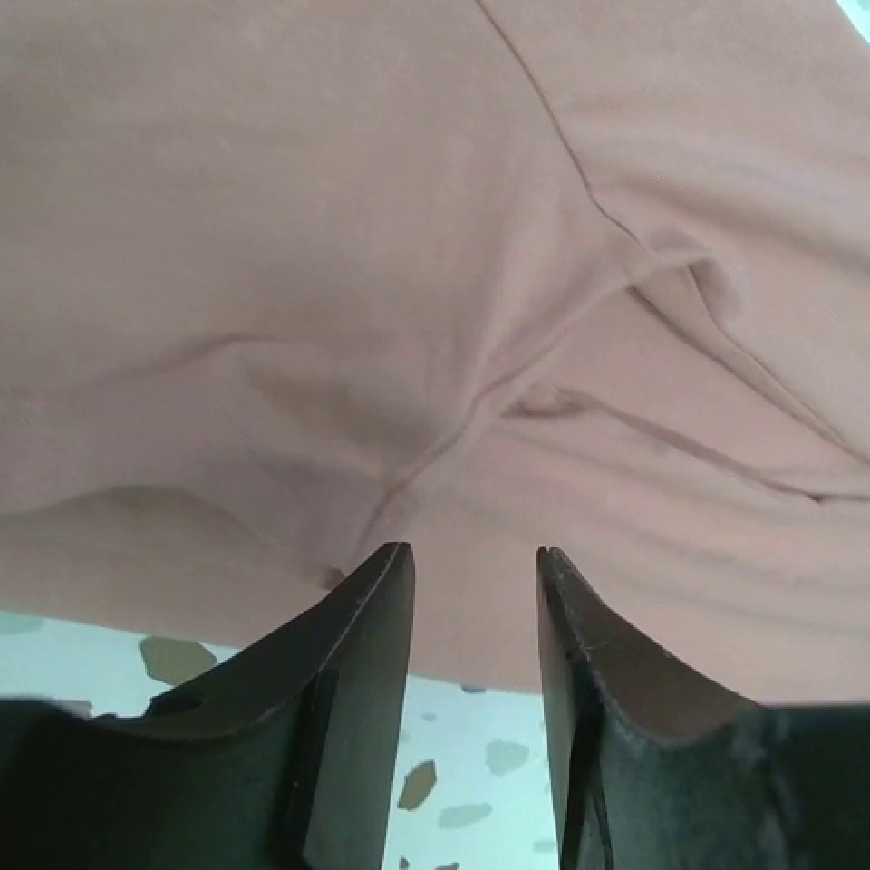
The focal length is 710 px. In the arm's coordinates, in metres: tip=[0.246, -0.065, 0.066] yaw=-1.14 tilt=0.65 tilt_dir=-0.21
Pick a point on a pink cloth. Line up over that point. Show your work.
Pink cloth: at (638, 285)
Going straight down, the gripper lands at: (394, 464)
Offset right in the picture: about 0.077 m
Offset up in the picture: about 0.046 m
Picture right, in the arm's axes = (cos(yaw), sin(yaw)) = (cos(-1.14), sin(-1.14)) = (0.418, -0.909)
Picture up, in the arm's axes = (-sin(yaw), cos(yaw)) = (0.909, 0.418)
Move = offset right * picture right + offset up * picture up = 0.077 * (0.418, -0.909) + 0.046 * (0.909, 0.418) = (0.074, -0.051) m
Goal = tip + move = (0.246, -0.065) + (0.074, -0.051) = (0.320, -0.116) m
Distance to move = sqrt(0.074^2 + (-0.051)^2) = 0.090 m
Lined up already (within 0.02 m)? 0.090 >= 0.02, so no
